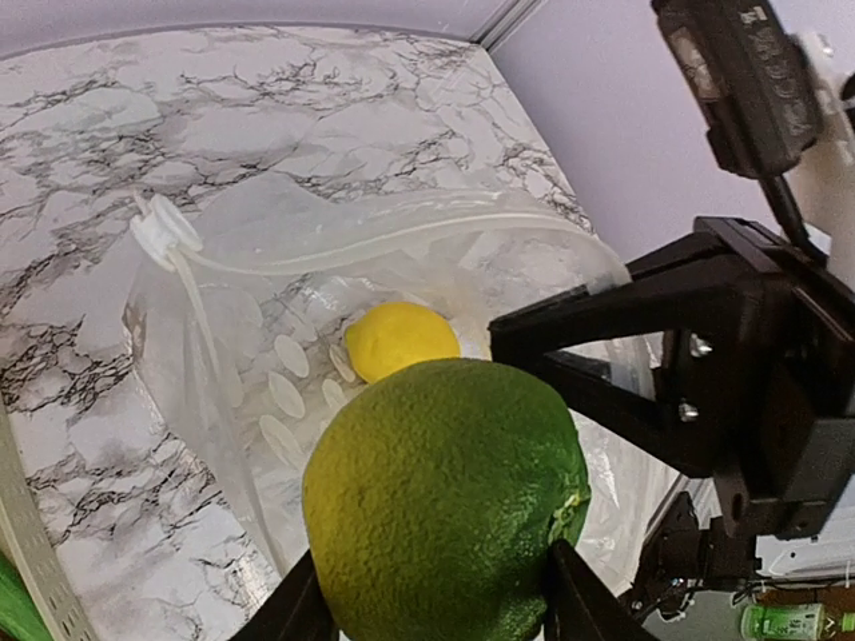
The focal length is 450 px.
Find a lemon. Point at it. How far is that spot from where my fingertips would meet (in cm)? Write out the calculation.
Where the fingertips would meet: at (440, 564), depth ≈ 9.3 cm
Lemon: at (396, 337), depth ≈ 29.9 cm
Ahead = object depth - fingertip depth = 29.9 - 9.3 = 20.6 cm
Right of the fingertips ≈ -2.8 cm
Down from the fingertips ≈ -4.8 cm
Distance = sqrt(ahead^2 + right^2 + down^2) = sqrt(20.6^2 + (-2.8)^2 + (-4.8)^2) = 21.3 cm
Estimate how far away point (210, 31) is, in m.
0.35
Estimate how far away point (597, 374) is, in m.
0.14
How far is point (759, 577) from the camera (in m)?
0.32
